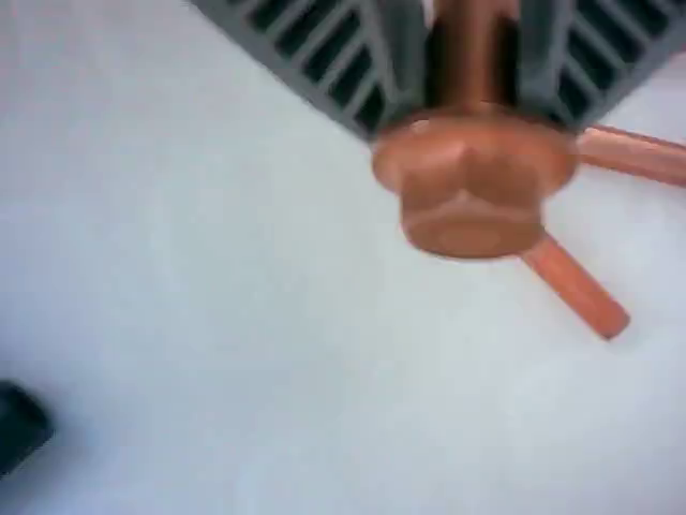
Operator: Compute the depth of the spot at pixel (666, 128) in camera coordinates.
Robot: It's about 23.1 cm away.
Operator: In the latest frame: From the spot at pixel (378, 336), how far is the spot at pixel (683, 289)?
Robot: approx 14.9 cm
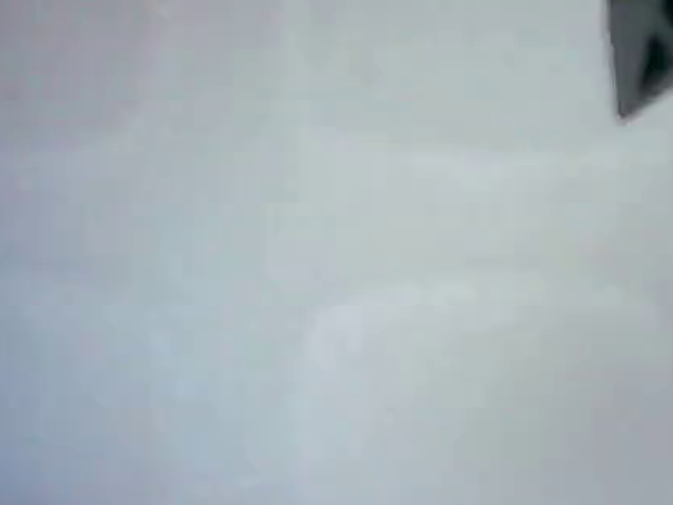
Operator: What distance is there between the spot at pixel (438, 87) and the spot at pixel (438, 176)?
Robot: Just about 2.6 cm.
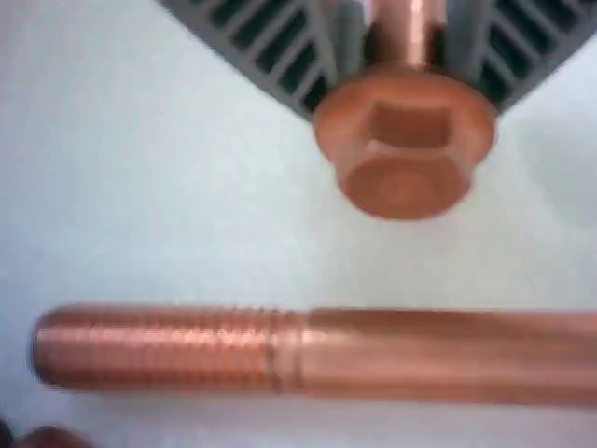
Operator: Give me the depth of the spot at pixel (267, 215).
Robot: Depth: 13.0 cm.
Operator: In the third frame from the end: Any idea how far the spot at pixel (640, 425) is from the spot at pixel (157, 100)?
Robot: Close to 29.7 cm.
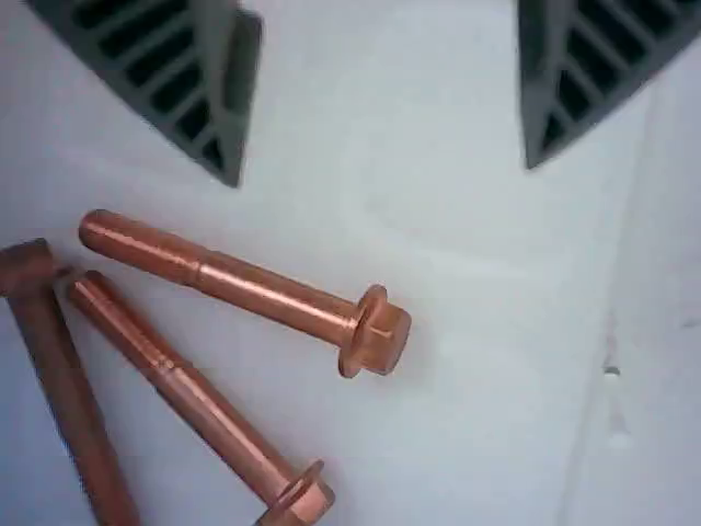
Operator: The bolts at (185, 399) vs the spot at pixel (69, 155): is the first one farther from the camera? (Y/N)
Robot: N
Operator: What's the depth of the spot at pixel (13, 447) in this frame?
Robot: Maybe 20.4 cm.
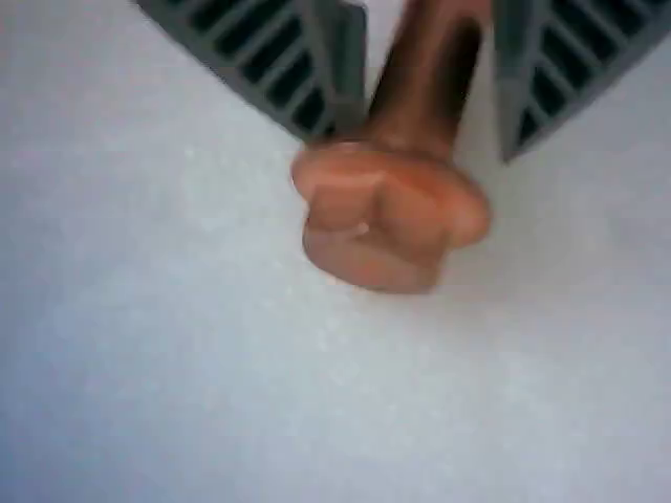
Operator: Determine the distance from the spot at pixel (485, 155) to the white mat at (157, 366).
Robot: Around 11.1 cm.
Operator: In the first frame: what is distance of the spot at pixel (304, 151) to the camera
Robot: Close to 24.9 cm.
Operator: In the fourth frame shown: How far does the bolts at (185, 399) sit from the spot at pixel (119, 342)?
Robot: Roughly 3.6 cm in a straight line.
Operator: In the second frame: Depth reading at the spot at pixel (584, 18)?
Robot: Approximately 19.9 cm.
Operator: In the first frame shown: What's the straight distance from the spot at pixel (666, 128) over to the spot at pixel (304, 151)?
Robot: ~17.5 cm
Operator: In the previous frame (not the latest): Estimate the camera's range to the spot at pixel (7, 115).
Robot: The depth is 23.5 cm.
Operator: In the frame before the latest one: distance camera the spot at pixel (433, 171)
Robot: Roughly 23.8 cm.
